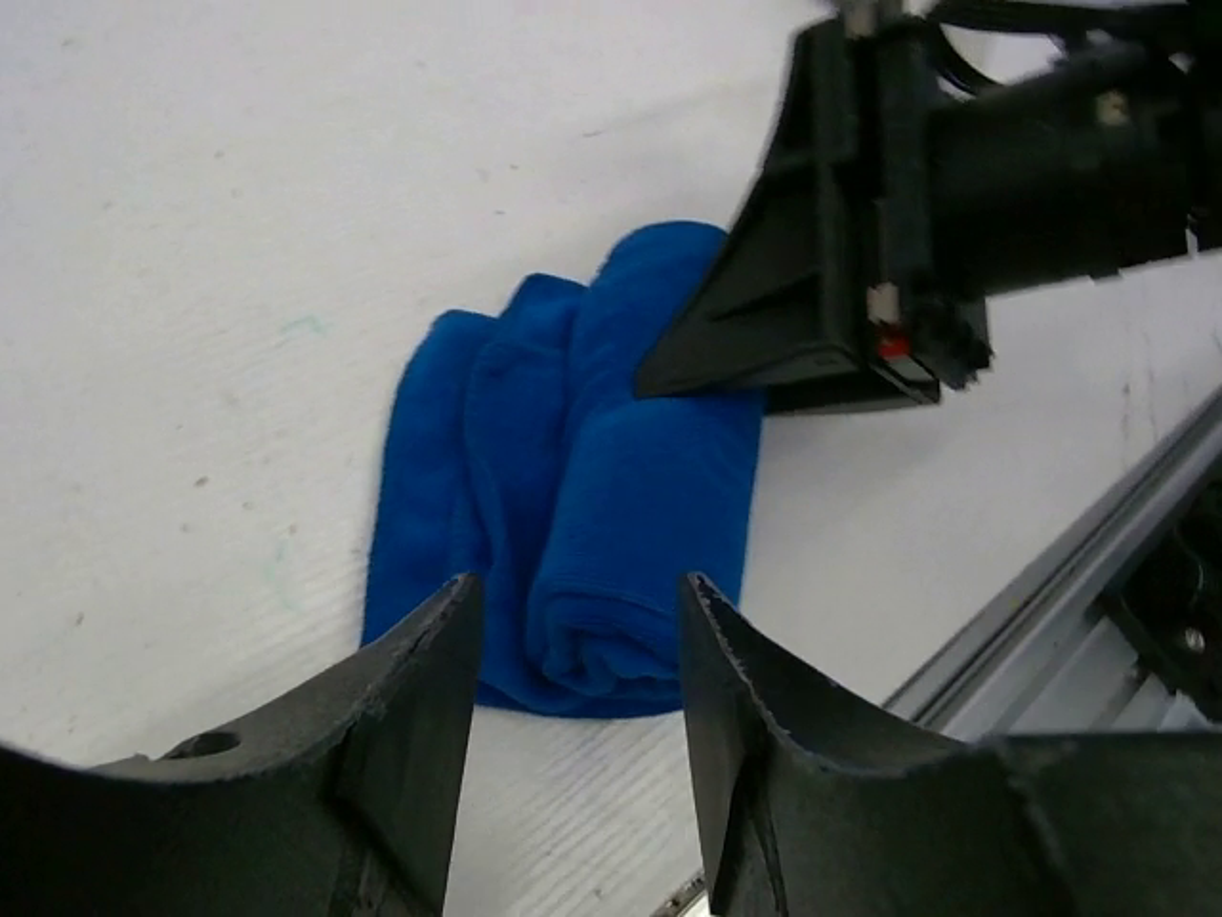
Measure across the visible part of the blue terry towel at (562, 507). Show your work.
Real size: about 14.9 cm
Edge pixels: (537, 710), (591, 284)
Size in the image = sqrt((591 - 537)^2 + (710 - 284)^2) = 429 px
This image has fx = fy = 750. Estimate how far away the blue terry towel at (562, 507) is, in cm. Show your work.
Depth = focal length * real size / size in the image = 750 * 14.9 / 429 = 26.0 cm
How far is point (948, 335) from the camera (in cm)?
20.2
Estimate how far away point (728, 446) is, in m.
0.236
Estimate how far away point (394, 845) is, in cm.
8.3
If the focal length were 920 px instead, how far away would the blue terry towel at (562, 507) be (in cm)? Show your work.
Depth = focal length * real size / size in the image = 920 * 14.9 / 429 = 32.0 cm
